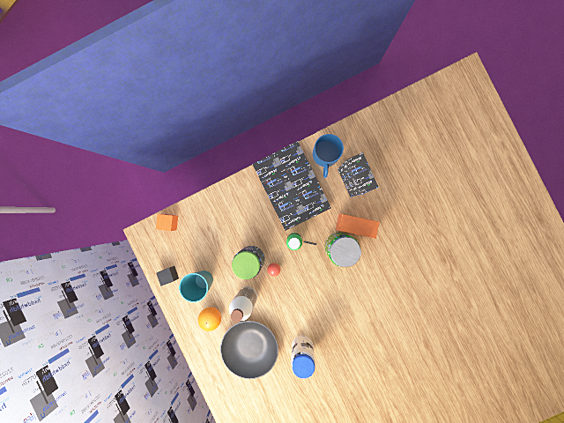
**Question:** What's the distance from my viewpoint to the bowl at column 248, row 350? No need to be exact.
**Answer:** approx. 93 cm

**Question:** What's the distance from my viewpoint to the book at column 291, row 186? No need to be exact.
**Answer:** approx. 91 cm

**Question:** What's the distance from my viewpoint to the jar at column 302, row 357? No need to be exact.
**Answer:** approx. 80 cm

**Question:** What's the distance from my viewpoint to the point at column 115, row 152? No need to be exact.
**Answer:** approx. 110 cm

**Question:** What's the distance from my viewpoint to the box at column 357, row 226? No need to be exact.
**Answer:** approx. 86 cm

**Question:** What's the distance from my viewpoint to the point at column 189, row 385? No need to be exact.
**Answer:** approx. 118 cm

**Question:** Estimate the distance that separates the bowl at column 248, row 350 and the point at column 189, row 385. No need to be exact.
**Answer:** approx. 43 cm

